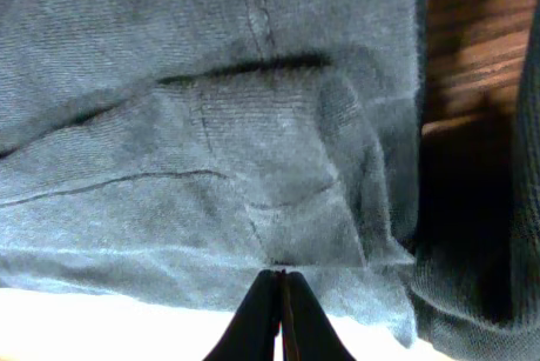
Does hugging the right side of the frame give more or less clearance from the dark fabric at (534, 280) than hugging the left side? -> less
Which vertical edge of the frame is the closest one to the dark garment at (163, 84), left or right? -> left
